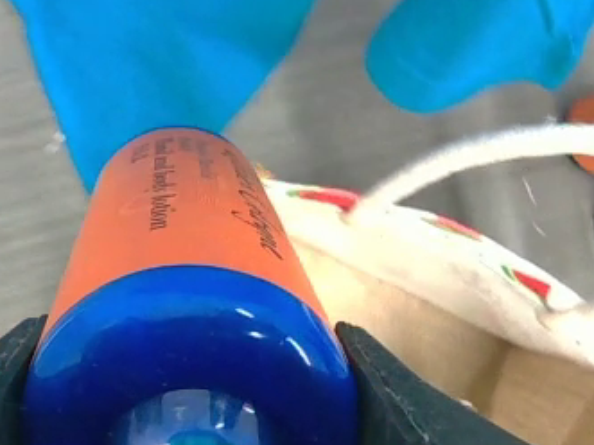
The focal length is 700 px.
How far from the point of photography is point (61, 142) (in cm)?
44.7

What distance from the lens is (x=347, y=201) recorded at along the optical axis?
0.328 meters

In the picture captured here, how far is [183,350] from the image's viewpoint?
106mm

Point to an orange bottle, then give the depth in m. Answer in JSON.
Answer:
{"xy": [185, 239], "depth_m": 0.123}

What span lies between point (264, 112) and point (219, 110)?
3.0 cm

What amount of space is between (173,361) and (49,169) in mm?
372

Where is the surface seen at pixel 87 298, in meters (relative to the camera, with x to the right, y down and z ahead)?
(-0.034, 0.012, 0.111)

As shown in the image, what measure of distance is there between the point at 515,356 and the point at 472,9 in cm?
28.3

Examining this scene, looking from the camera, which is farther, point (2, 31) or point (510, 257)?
point (2, 31)

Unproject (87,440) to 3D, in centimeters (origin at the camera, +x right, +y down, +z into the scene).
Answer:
(-3.3, 3.4, 10.5)

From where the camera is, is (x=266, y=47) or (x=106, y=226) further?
(x=266, y=47)

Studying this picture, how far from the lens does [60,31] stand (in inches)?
17.16

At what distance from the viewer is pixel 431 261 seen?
397 millimetres

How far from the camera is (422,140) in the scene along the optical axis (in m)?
0.481

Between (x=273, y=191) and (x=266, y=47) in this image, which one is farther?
(x=266, y=47)

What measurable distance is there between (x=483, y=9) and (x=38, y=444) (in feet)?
0.603

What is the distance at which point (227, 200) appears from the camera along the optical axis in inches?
5.93

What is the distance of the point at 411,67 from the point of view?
25.4cm
